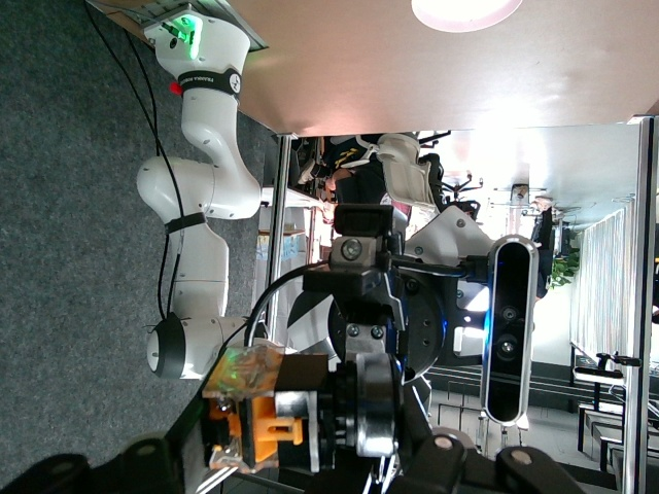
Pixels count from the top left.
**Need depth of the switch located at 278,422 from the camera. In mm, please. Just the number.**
131

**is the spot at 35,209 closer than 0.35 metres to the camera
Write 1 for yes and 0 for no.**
0

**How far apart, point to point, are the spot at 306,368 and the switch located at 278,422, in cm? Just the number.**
2.1

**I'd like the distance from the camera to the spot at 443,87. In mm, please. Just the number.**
1093

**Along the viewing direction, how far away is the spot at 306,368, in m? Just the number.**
0.144

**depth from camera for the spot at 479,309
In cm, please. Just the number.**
26.8

